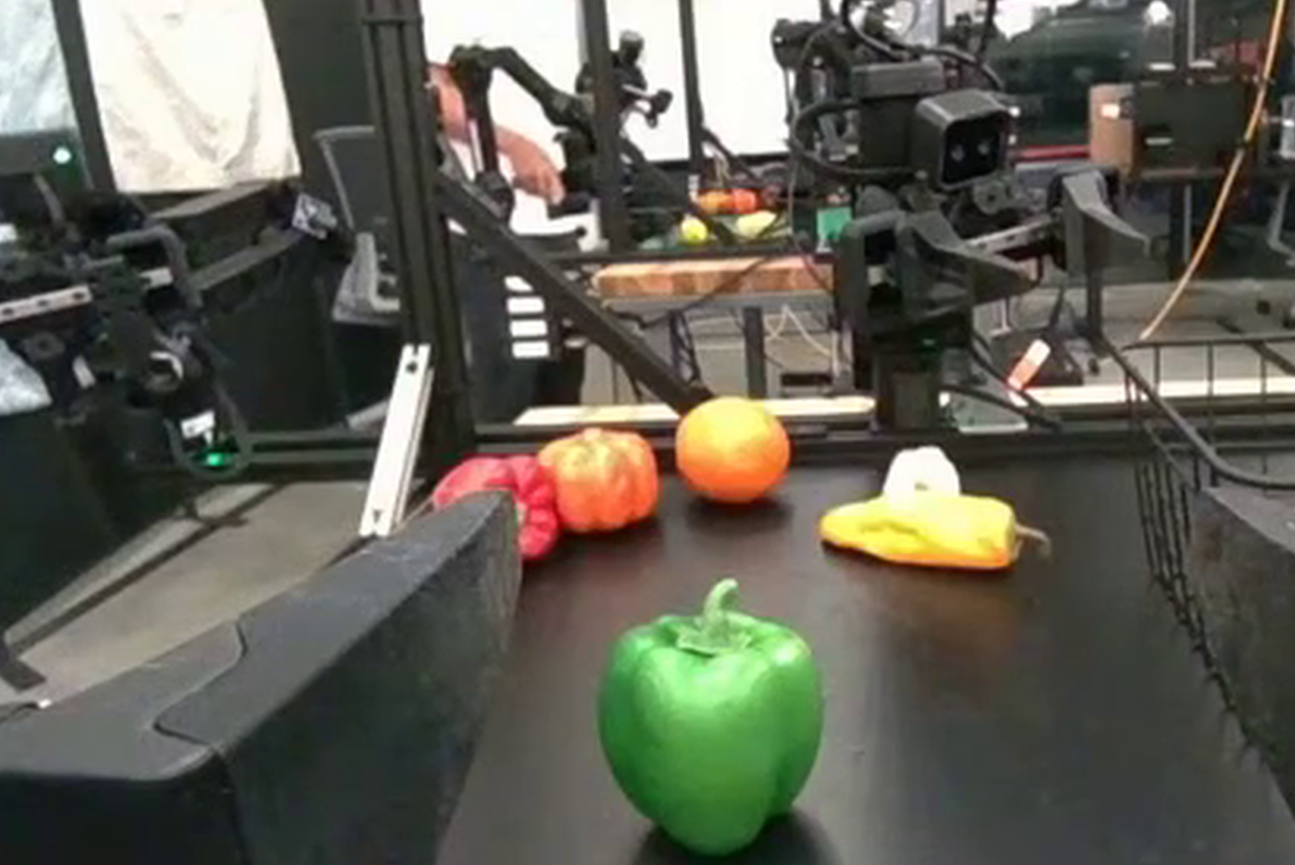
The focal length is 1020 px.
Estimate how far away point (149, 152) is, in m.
3.253
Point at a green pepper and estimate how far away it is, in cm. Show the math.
Position in the image: (708, 690)
Opposite edges: (629, 799), (796, 632)
Span in pixels = √((796 − 629)² + (799 − 632)²) = 236 px
Real span ≈ 8.1 cm
Depth = focal length × real span ÷ span in pixels = 1020 × 8.1 ÷ 236 = 35.0 cm
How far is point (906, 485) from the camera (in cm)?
63.6
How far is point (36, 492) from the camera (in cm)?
222.0
